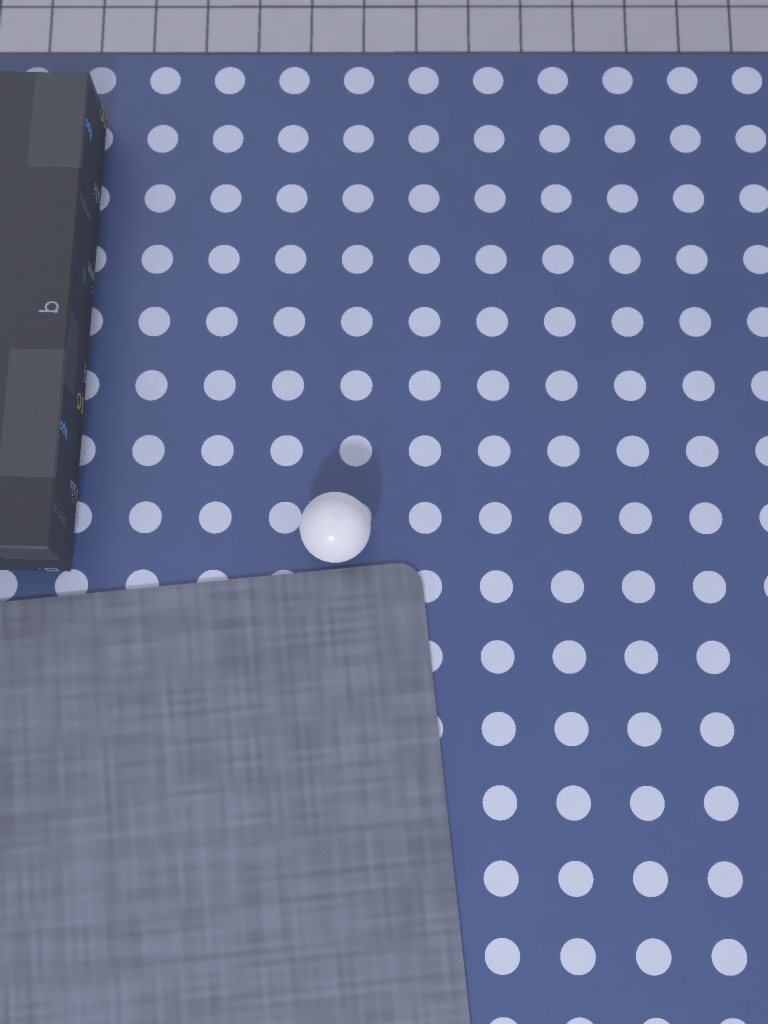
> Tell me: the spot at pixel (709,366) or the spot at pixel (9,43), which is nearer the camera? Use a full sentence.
The spot at pixel (709,366) and the spot at pixel (9,43) differ in depth, and the closer of them is the spot at pixel (709,366).
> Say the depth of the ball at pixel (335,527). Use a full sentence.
The distance from the camera to the ball at pixel (335,527) is 51.6 cm.
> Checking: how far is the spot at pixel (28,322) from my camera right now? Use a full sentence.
Measured from the camera, the spot at pixel (28,322) is 52.4 cm away.
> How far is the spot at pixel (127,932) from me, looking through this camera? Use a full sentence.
Along the camera's viewing axis, the spot at pixel (127,932) is 50.4 cm out.
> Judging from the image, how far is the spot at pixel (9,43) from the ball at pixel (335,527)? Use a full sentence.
The spot at pixel (9,43) and the ball at pixel (335,527) sit about 97.0 cm from each other.
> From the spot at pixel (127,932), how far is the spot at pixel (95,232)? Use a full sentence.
A straight line from the spot at pixel (127,932) to the spot at pixel (95,232) would be 25.7 cm long.
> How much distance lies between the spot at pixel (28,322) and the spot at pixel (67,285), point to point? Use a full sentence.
The distance separating the spot at pixel (28,322) and the spot at pixel (67,285) is roughly 1.9 cm.
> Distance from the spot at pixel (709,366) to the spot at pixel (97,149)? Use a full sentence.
As the crow flies, the spot at pixel (97,149) to the spot at pixel (709,366) is 24.5 cm.
